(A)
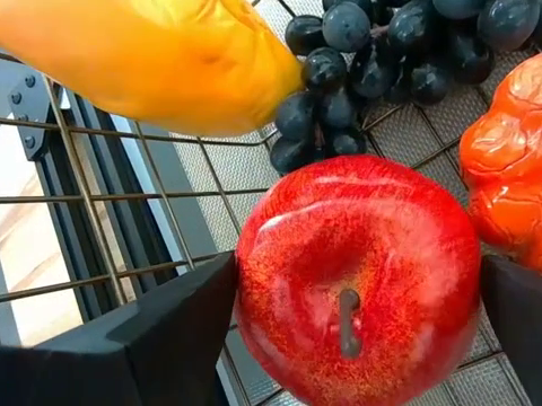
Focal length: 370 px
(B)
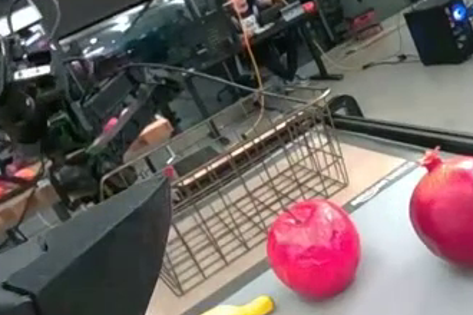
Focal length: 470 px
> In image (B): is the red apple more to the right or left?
right
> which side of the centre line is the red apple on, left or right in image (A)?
right
